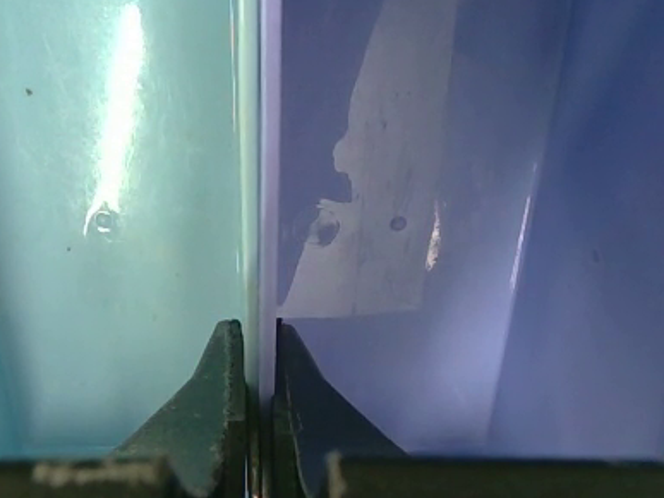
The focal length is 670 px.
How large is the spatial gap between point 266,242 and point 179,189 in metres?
0.08

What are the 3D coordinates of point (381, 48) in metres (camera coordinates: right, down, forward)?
(0.011, -0.046, 0.157)

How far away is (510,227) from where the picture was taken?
0.609ft

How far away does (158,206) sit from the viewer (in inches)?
6.74

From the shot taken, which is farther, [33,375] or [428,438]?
[428,438]

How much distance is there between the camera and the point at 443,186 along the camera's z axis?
17.7 centimetres

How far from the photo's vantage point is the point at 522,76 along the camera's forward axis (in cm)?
16.5

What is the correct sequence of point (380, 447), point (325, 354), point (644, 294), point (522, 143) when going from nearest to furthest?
point (380, 447) → point (644, 294) → point (522, 143) → point (325, 354)

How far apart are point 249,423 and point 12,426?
0.14 m

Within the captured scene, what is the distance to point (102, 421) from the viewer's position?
20.5 cm

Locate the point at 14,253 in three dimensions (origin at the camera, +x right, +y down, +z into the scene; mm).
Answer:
(-85, 1, 173)

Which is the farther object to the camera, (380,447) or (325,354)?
(325,354)

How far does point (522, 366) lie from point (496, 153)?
0.209ft

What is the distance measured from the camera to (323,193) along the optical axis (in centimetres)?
17.3

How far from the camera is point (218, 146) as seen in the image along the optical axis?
0.540 feet

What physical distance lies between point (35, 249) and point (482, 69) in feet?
0.40

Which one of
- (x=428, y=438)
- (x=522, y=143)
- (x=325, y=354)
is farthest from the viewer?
(x=428, y=438)

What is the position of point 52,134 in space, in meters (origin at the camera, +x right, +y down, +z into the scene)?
(-0.068, -0.028, 0.159)

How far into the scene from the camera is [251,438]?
0.274 feet

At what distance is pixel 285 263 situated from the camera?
7.18 inches

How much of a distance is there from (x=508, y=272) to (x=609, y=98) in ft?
0.18

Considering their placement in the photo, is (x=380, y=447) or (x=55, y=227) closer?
(x=380, y=447)

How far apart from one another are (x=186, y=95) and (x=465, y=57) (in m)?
0.07
